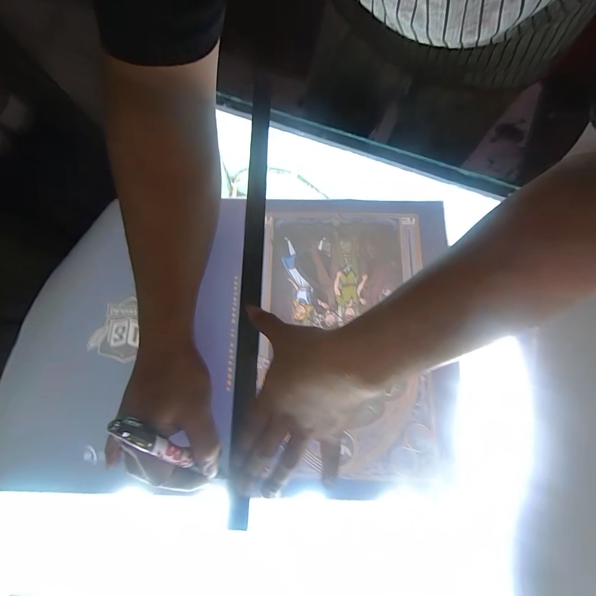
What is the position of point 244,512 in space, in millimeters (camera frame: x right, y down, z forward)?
(-51, 202, 271)

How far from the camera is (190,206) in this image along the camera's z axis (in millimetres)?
250

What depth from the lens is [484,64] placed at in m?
0.376

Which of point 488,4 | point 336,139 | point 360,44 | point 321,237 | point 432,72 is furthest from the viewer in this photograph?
point 360,44

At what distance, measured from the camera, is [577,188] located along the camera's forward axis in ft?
0.564

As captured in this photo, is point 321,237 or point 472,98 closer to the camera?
point 321,237

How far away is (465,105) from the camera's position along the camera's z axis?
1.403 feet

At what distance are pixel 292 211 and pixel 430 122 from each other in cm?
33.6

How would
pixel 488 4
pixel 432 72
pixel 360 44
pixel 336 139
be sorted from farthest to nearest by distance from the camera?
pixel 360 44 > pixel 432 72 > pixel 336 139 > pixel 488 4

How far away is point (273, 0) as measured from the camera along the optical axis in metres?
0.496

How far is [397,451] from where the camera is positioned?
0.280 metres

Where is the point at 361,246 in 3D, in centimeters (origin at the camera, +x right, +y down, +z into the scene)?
(7.3, -5.9, 32.8)

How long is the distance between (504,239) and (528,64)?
0.353 m

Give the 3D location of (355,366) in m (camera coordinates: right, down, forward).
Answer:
(0.041, 0.049, 0.205)

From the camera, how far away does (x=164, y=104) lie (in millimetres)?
222

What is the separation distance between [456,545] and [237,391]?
0.298 m

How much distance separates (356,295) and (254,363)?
13.2 cm

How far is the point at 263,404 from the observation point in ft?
0.865

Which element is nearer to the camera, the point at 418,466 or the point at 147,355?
the point at 147,355

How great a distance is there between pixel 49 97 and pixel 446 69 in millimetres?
943

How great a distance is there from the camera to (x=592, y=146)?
172 mm

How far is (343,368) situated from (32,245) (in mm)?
957

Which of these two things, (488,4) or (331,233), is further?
(331,233)
